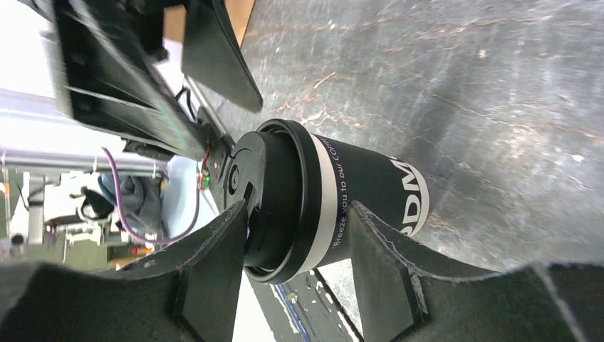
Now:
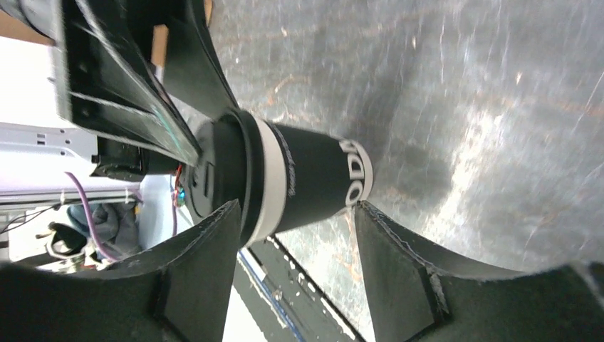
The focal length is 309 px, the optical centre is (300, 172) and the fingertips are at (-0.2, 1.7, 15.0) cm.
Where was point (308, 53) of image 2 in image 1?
[356, 50]
